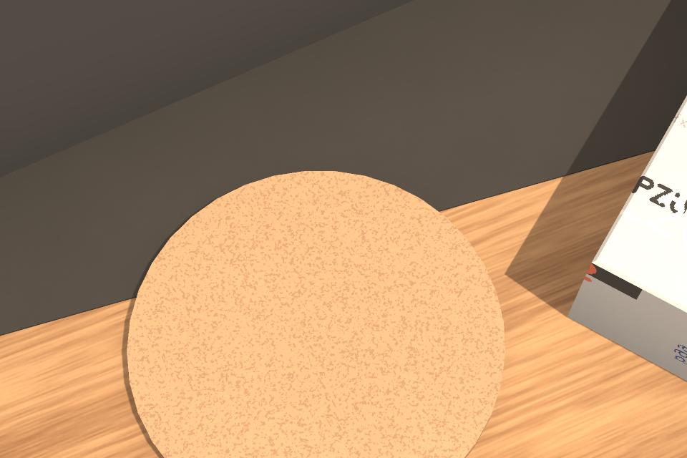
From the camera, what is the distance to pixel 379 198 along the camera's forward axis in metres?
0.32

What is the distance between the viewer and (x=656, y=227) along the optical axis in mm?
280

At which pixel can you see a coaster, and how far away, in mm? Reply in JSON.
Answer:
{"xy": [316, 327], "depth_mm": 306}

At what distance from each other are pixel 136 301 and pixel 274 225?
1.76 inches

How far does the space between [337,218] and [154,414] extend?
2.98 inches

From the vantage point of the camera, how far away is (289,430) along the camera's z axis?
0.964ft

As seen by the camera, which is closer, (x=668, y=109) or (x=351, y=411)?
(x=351, y=411)

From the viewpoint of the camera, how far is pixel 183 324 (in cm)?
30.7

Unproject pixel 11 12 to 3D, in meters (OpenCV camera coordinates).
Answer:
(-0.083, -0.054, 0.278)

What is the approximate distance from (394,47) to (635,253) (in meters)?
0.11

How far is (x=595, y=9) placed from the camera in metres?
0.36

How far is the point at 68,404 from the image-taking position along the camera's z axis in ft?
0.99

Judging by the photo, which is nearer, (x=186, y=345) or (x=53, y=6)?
(x=53, y=6)

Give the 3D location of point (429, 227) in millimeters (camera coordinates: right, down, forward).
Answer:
(25, 0, 319)

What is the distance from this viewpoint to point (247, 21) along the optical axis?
32.7cm

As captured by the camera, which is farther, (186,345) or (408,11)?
(408,11)

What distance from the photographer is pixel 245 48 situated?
1.107 feet

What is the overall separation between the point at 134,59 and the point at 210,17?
2.5 centimetres
